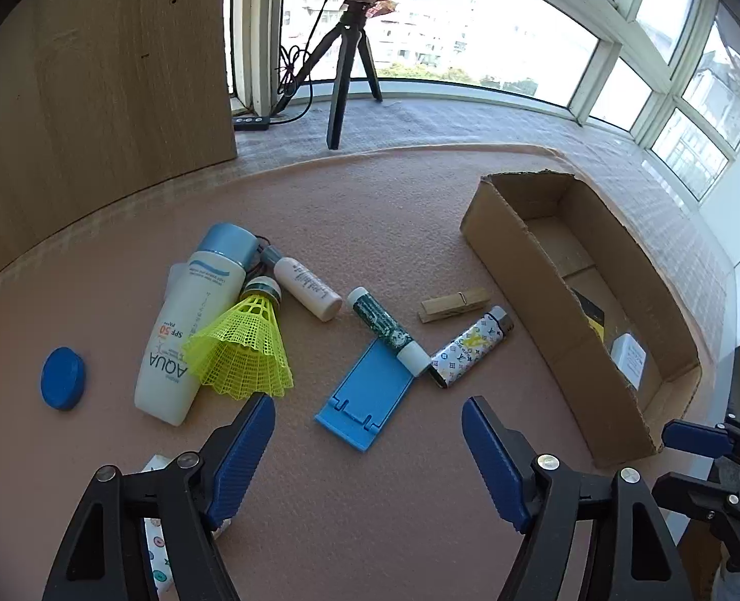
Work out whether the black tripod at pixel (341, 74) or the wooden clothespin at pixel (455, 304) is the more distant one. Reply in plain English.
The black tripod sits farther back.
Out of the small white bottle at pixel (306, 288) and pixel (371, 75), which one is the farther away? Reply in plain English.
I think pixel (371, 75).
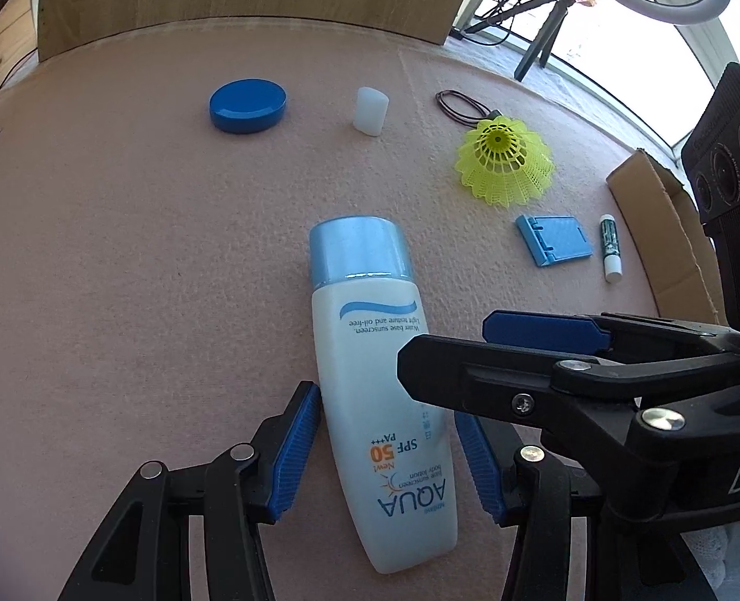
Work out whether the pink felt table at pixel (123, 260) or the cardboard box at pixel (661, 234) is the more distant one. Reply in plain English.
The cardboard box sits farther back.
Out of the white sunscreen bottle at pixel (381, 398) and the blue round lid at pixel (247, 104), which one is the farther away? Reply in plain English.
I think the blue round lid.
